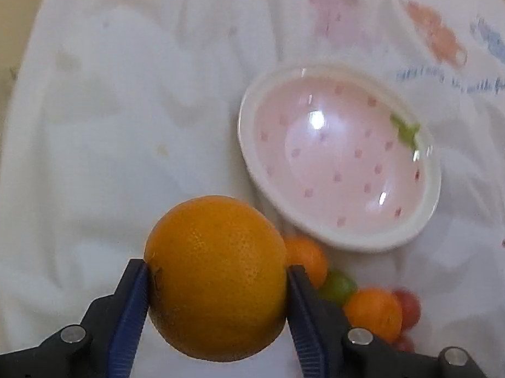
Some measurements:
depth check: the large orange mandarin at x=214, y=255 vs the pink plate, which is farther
The pink plate.
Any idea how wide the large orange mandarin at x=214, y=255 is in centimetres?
4.5 cm.
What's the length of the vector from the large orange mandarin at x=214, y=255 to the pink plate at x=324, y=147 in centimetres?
23.0 cm.
